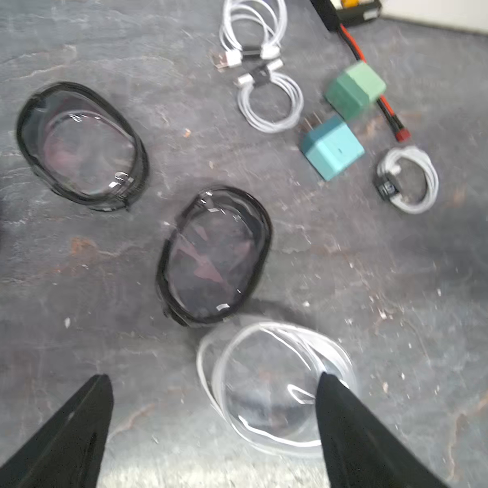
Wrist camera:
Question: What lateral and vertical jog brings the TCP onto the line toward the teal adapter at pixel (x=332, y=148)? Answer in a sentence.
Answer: Shift it 11.5 cm to the right and 4.2 cm up.

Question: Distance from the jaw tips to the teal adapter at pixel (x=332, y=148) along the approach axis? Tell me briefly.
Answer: Looks like 20.1 cm.

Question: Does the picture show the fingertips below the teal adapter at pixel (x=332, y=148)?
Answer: Yes.

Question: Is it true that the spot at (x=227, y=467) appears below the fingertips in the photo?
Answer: Yes.

